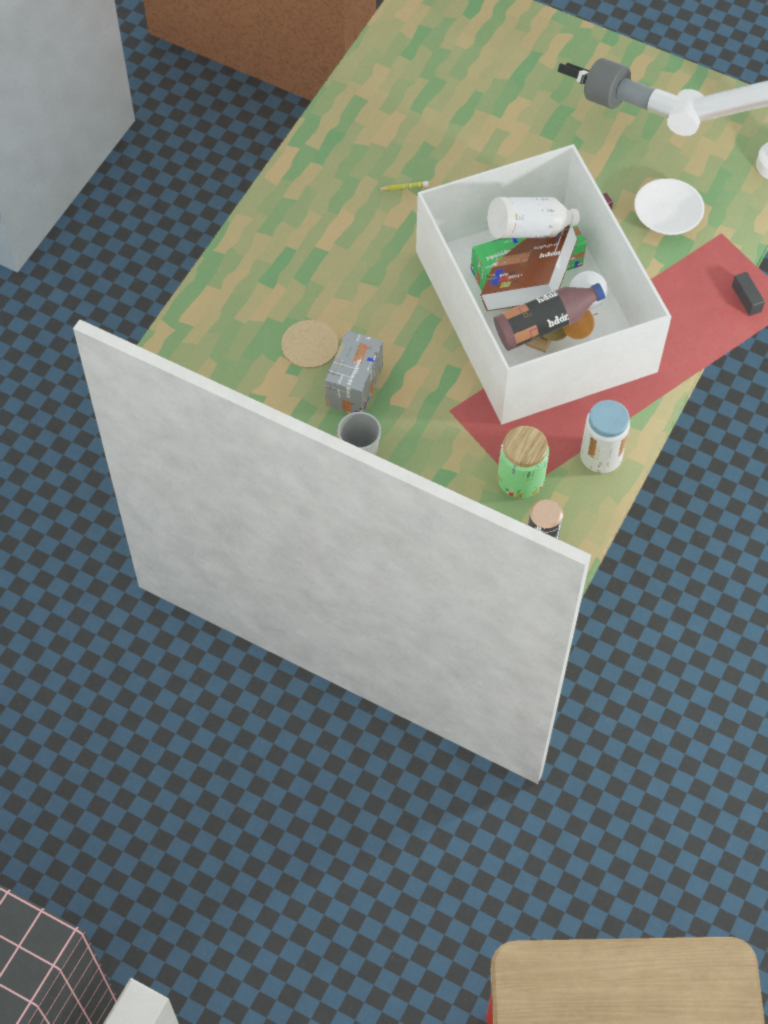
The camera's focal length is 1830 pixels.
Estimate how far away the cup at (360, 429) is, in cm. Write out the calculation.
Actual size ≈ 7.3 cm
Opposite edges: (341, 420), (379, 438)
Size in the image = √((379 - 341)² + (438 - 420)²) = 42 px
Distance = focal length × actual size / size in the image = 1830 × 7.3 / 42 = 318.1 cm
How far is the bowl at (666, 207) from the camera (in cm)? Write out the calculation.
Actual size ≈ 12.5 cm
Opposite edges: (635, 207), (703, 207)
Size in the image = 703 - 635 = 68 px
Distance = focal length × actual size / size in the image = 1830 × 12.5 / 68 = 336.4 cm
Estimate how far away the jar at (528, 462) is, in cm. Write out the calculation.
Actual size ≈ 7.8 cm
Opposite edges: (500, 458), (546, 465)
Size in the image = √((546 - 500)² + (465 - 458)²) = 47 px
Distance = focal length × actual size / size in the image = 1830 × 7.8 / 47 = 303.7 cm
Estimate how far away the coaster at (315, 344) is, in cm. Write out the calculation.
Actual size ≈ 10.0 cm
Opposite edges: (281, 344), (337, 344)
Size in the image = 337 - 281 = 56 px
Distance = focal length × actual size / size in the image = 1830 × 10.0 / 56 = 326.8 cm
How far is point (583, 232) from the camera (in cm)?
336.2
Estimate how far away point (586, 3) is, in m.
4.663
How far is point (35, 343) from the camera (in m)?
4.157
